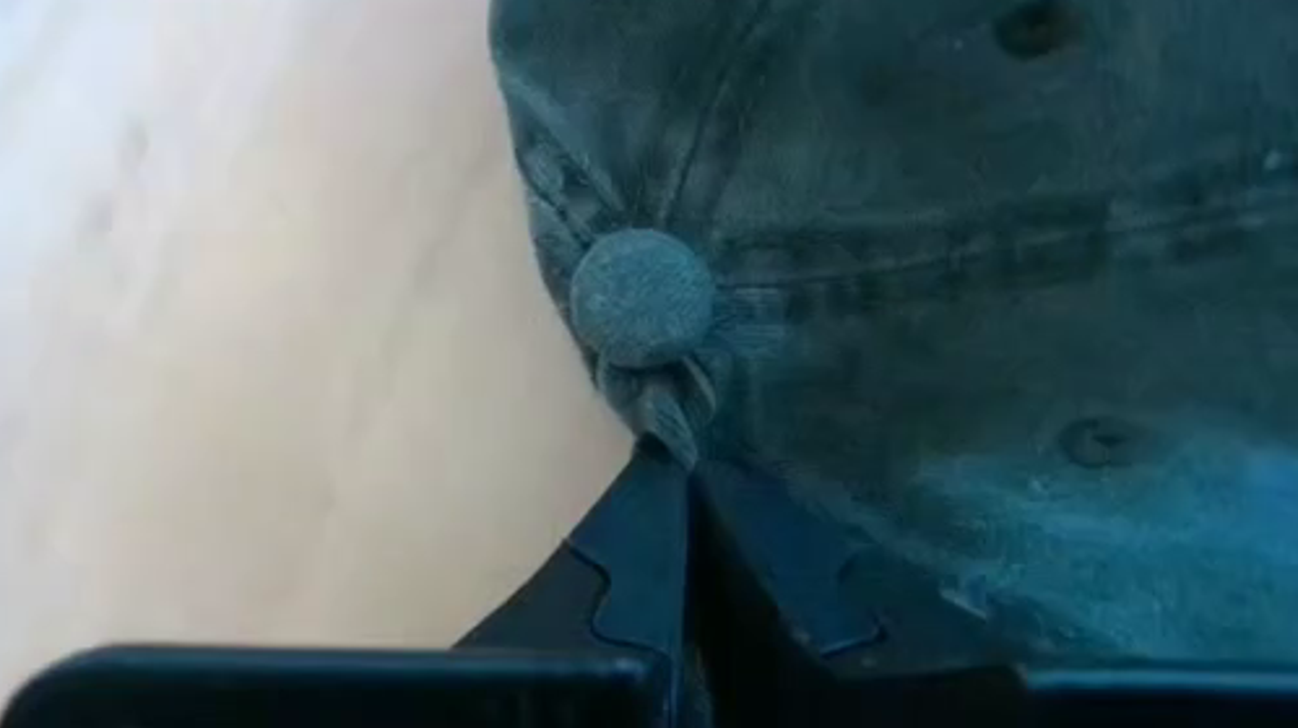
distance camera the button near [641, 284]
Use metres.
0.114 metres
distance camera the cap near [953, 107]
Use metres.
0.141 metres
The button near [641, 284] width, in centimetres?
1.9 centimetres
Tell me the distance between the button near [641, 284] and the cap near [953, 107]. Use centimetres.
6.8 centimetres
